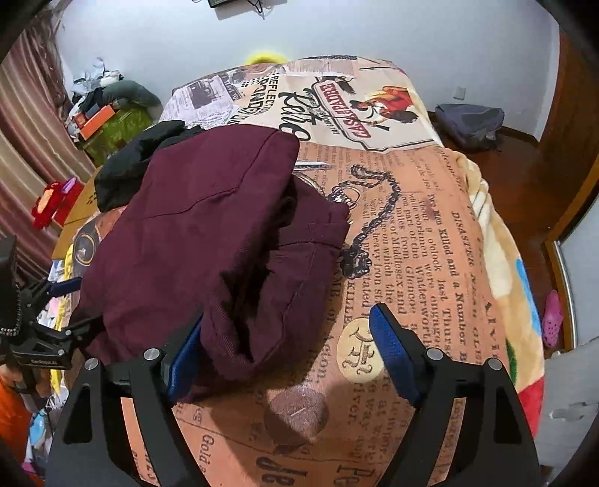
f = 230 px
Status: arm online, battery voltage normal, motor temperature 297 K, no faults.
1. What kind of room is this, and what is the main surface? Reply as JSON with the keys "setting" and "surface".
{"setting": "bedroom", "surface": "bed with a newspaper-print cover"}
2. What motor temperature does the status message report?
297 K
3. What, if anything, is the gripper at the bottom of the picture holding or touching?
Seems to touch maroon cloth; jaws open
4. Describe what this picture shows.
An open black gripper with blue pads reaches over a bed with a newspaper-print cover, where a crumpled maroon garment lies, with bags and clutter around the room.
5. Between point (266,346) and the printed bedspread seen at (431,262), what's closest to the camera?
Point (266,346)
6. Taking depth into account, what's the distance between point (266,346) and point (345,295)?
Around 7.1 cm
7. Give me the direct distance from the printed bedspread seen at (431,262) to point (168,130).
Around 56.4 cm
